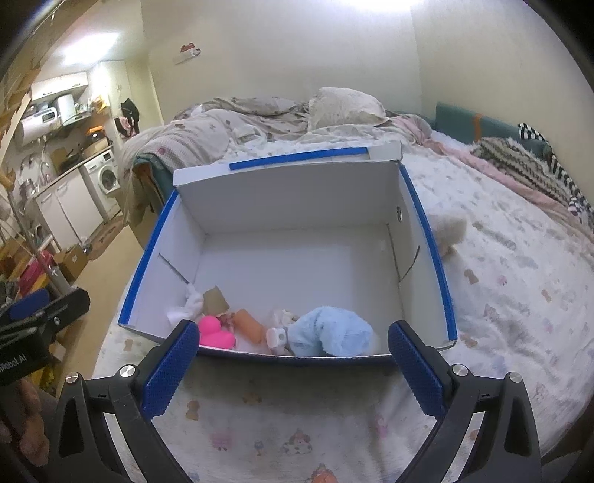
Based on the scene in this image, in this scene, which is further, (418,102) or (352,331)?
(418,102)

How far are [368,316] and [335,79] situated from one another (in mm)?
1739

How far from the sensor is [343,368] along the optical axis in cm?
24.2

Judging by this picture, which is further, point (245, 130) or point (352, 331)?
point (245, 130)

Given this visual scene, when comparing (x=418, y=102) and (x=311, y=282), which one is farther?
(x=418, y=102)

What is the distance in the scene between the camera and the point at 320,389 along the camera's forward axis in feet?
0.75

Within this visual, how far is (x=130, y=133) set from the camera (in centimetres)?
221.2

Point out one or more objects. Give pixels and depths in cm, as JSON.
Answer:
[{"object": "light blue plush", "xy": [330, 332], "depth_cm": 20.2}, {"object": "white cloth", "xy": [187, 306], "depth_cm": 30.5}, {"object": "pink duck", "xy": [215, 332], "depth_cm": 25.8}]

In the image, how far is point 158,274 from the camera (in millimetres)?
270

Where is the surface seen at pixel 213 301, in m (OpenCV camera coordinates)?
(-0.118, 0.063, 0.311)

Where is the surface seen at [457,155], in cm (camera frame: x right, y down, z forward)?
(69.3, -43.8, 72.1)

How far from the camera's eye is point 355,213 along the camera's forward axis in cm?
34.1

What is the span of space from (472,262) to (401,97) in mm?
1736

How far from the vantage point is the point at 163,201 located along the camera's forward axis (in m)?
0.58

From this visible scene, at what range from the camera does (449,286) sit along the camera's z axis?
0.29 metres

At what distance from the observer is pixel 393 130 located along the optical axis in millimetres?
909

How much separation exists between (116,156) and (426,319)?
3.48 metres

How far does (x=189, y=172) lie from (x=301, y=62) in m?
1.55
